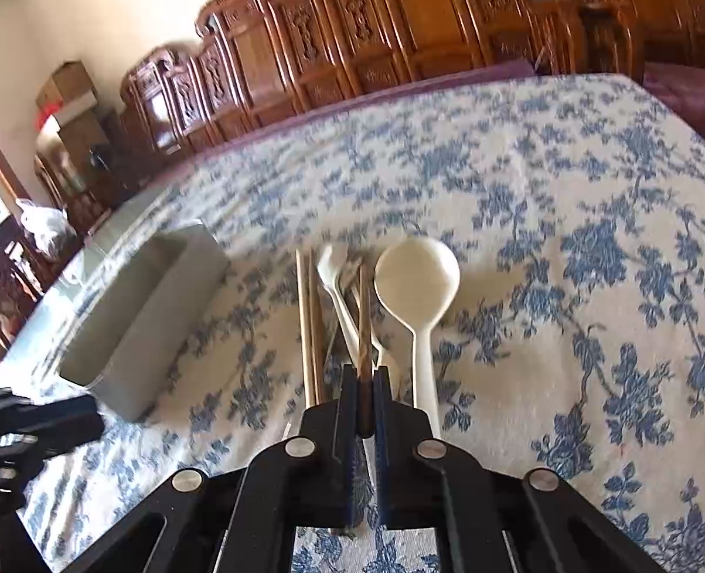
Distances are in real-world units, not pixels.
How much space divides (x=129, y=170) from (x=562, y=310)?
2.21 m

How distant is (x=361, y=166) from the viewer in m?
0.43

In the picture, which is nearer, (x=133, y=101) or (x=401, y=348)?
(x=401, y=348)

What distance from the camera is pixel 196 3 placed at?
1.14 m

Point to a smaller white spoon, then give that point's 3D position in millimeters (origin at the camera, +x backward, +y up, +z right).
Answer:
(334, 269), at (-262, 12, -13)

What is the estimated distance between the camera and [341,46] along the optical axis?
110.5 centimetres

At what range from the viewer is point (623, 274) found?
0.600 ft

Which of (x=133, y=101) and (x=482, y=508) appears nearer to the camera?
(x=482, y=508)

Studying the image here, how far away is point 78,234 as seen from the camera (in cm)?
151.3

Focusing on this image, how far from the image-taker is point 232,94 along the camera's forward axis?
1364 millimetres

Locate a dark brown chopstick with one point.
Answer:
(364, 327)

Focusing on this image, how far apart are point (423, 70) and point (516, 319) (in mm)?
1159

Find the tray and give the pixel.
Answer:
(161, 345)

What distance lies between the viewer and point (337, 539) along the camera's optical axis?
144mm

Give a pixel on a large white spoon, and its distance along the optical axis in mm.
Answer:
[416,280], 231 mm

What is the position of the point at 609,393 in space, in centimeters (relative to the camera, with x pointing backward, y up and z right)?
(-14.1, -5.3, 12.8)

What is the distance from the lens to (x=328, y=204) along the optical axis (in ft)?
1.26

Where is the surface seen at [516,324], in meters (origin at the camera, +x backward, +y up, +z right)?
(-0.194, -0.022, 0.095)

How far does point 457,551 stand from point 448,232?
0.25 metres

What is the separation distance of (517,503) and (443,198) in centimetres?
28.3

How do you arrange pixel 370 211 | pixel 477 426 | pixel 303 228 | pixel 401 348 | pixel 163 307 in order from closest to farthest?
pixel 477 426 → pixel 401 348 → pixel 163 307 → pixel 370 211 → pixel 303 228
